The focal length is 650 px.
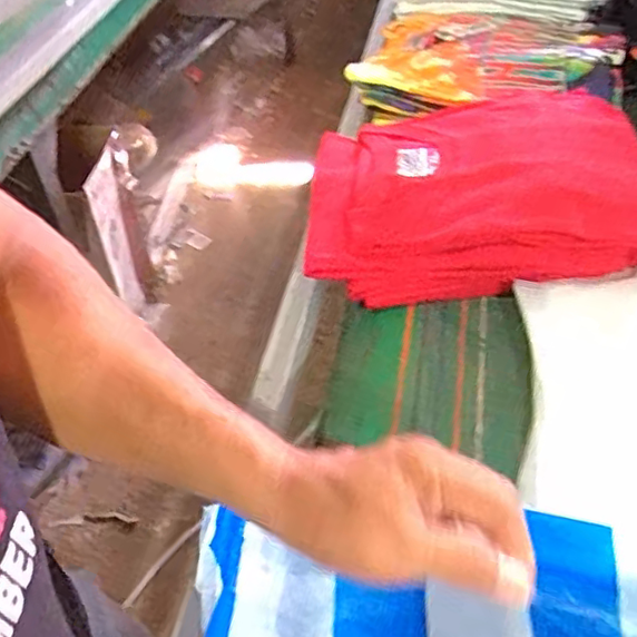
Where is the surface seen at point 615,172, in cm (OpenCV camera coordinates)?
(26.1, -13.0, 59.0)

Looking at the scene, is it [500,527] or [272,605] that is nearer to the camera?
[500,527]

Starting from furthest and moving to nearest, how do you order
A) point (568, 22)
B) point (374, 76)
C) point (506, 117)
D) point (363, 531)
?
point (568, 22)
point (374, 76)
point (506, 117)
point (363, 531)

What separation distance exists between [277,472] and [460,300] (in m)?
0.310

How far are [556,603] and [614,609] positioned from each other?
0.103 ft

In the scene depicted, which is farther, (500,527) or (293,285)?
(293,285)

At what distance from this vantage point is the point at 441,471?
344mm

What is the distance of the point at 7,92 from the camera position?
1041 mm

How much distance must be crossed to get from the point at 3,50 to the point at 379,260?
2.726ft

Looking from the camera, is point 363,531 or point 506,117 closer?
point 363,531

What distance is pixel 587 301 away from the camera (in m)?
0.574

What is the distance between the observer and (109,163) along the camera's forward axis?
1471 millimetres

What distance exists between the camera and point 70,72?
1121mm

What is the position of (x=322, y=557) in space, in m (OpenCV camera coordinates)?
(0.001, 0.120, 0.338)

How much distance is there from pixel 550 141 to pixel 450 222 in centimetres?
12.5

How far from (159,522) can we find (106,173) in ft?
2.616

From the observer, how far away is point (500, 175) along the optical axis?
0.599m

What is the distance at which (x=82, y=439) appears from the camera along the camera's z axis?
1.214 ft

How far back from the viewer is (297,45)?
8.387 ft

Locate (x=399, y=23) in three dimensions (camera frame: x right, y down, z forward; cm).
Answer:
(11.3, -41.2, 90.3)

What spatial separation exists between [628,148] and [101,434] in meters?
0.539

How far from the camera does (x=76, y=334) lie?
34.8 cm

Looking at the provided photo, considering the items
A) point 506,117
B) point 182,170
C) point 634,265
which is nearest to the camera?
point 634,265
